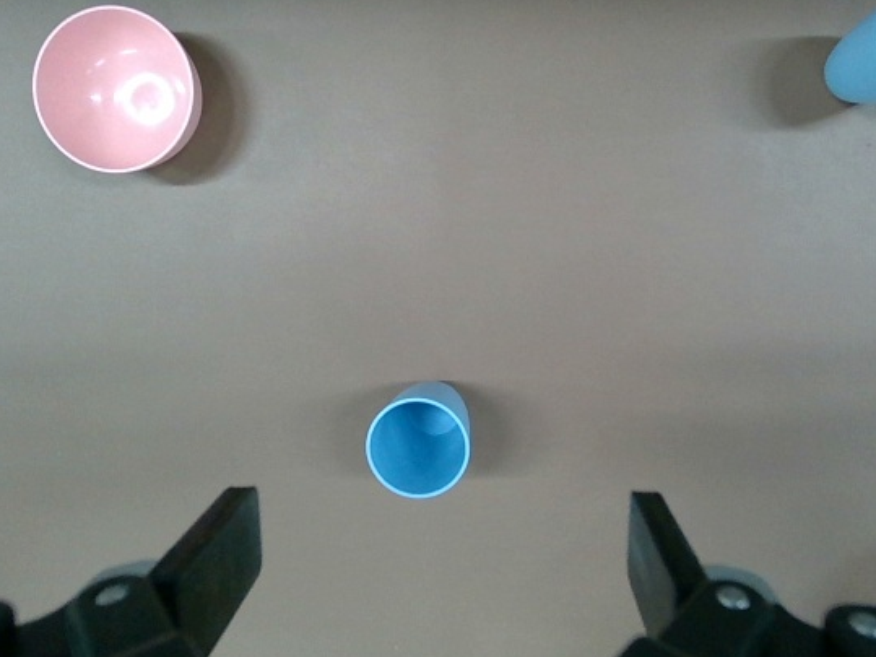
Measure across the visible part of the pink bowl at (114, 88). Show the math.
Real size: about 13.2 cm
Opposite edges: (46, 133), (182, 48)
Apparent size = sqrt((182 - 46)^2 + (133 - 48)^2) = 160 px
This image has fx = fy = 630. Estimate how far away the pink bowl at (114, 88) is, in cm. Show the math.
Distance from the camera = focal length * real size / apparent size = 630 * 13.2 / 160 = 52.0 cm
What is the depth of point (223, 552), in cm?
12.9
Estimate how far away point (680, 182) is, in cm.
55.5
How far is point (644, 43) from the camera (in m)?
0.546
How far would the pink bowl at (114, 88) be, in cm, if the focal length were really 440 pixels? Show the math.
Distance from the camera = focal length * real size / apparent size = 440 * 13.2 / 160 = 36.3 cm
